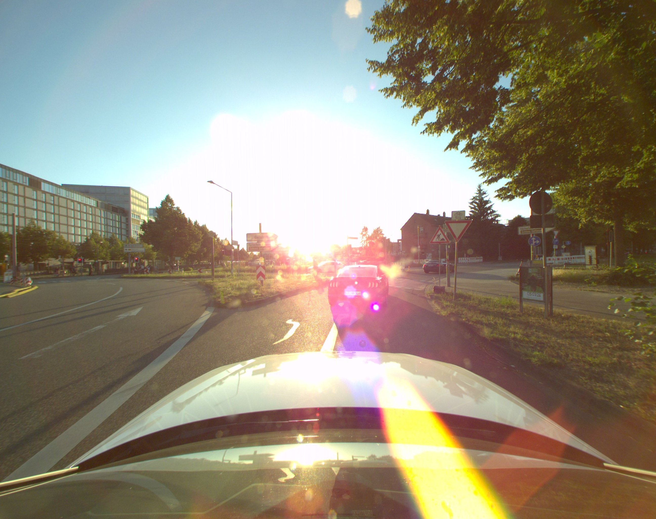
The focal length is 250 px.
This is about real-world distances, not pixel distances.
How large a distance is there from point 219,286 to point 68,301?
635cm

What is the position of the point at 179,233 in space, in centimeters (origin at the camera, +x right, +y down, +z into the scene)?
(-2931, -470, 4685)

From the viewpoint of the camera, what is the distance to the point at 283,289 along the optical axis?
12.3m

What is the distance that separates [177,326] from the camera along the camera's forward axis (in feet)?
20.5

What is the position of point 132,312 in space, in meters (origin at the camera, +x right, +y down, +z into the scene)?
(-6.58, 1.77, 8.07)

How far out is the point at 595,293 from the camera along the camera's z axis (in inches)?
369

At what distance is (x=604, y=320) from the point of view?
5.60 m

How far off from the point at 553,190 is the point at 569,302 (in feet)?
14.4

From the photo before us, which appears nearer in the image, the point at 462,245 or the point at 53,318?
the point at 53,318

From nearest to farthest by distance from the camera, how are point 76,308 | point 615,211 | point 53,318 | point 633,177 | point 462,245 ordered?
point 633,177, point 53,318, point 76,308, point 615,211, point 462,245

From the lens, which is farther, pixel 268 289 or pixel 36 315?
pixel 268 289

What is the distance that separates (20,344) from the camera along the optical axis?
4.92 meters

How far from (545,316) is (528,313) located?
36cm

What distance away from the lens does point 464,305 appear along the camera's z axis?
7693 mm

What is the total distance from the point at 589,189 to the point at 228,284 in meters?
19.6

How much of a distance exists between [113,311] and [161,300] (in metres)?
2.59

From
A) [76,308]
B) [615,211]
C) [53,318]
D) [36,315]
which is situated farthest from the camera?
[615,211]

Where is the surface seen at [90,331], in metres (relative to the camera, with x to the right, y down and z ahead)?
(-5.72, 1.72, 5.79)

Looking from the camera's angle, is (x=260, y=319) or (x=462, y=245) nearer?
(x=260, y=319)

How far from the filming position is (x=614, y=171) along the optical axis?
17.3 ft

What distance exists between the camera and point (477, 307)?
7509 millimetres

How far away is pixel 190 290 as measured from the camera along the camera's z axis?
50.2 ft

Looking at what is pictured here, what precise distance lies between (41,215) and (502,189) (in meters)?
117
